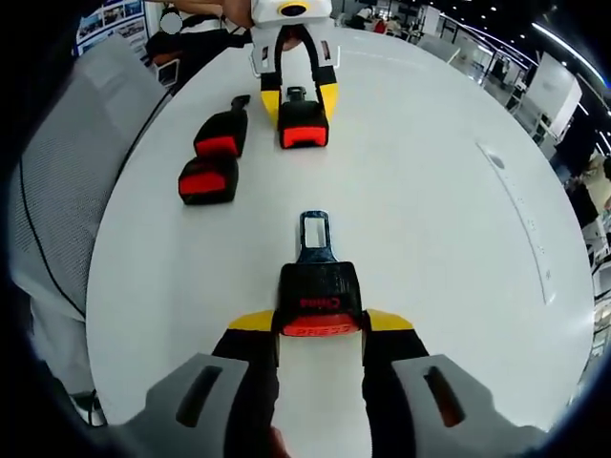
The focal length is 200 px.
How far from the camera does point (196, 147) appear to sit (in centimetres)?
16.5

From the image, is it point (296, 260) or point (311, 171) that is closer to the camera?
point (296, 260)

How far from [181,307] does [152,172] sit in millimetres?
175

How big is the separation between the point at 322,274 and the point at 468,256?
0.157 meters

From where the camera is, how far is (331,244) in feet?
0.515

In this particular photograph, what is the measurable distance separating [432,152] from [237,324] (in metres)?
0.285

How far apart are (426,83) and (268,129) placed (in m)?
0.445

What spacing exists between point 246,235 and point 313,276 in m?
0.068

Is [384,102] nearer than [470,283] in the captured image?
No

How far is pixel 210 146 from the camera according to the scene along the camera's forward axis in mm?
168

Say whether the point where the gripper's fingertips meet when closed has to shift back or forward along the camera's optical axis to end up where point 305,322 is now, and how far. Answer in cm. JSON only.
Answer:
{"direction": "back", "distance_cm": 2.0}

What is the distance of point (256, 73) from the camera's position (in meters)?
0.166

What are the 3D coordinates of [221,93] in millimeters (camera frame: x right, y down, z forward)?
(-163, -238, 275)

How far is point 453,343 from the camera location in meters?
0.120

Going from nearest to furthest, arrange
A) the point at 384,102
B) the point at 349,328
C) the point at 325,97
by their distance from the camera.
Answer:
the point at 349,328 → the point at 325,97 → the point at 384,102

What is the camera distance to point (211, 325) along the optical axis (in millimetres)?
122

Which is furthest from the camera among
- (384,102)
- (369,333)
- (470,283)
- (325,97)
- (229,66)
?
(229,66)

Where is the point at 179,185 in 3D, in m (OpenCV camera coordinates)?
(-0.114, -0.036, 0.144)

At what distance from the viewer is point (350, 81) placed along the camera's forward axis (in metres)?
0.296

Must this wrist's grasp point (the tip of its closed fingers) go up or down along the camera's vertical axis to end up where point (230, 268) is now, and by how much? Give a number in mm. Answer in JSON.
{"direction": "up", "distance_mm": 31}

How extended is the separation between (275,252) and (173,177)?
150 millimetres

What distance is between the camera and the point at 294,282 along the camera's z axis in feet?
0.389

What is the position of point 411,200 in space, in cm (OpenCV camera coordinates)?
(9.9, -2.7, 18.4)

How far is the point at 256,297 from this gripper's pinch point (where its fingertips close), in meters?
0.047

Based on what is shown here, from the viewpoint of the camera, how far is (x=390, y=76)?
336 mm

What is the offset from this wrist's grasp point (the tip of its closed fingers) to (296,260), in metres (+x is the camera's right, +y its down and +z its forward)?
(-0.016, -0.037, 0.024)

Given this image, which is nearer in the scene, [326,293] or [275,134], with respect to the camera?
[326,293]
